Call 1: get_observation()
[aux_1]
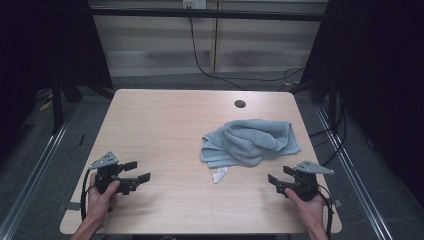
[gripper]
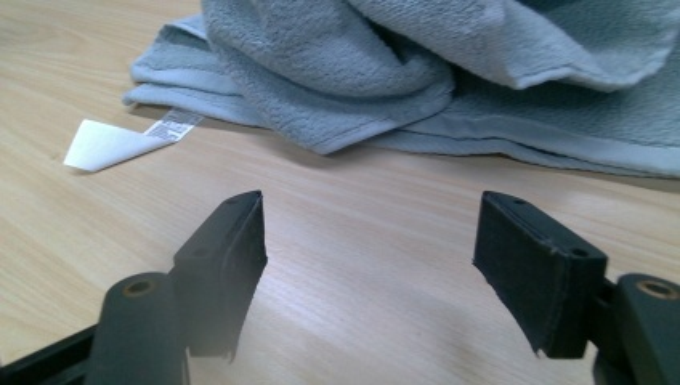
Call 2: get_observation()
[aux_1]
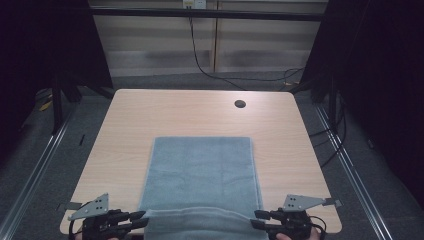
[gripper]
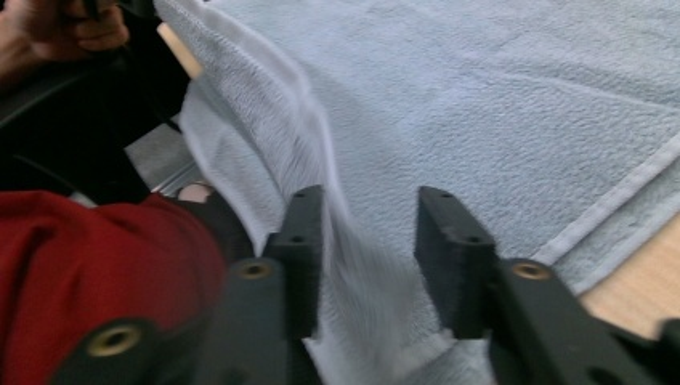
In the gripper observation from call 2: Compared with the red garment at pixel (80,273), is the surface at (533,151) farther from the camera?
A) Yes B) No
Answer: B)
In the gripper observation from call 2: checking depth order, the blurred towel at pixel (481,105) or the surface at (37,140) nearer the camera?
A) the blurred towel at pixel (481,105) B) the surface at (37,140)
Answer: A)
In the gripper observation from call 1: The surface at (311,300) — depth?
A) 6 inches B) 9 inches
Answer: A)
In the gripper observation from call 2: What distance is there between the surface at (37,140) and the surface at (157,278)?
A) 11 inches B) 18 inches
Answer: A)
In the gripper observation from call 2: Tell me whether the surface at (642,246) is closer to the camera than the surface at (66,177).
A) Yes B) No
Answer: A)
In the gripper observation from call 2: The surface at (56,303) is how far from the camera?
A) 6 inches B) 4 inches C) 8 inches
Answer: C)
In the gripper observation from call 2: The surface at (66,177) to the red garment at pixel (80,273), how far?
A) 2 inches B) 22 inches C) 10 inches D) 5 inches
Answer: C)
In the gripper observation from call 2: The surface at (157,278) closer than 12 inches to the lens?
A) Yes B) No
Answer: A)
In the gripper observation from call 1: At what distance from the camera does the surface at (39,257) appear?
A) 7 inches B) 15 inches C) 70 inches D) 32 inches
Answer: A)
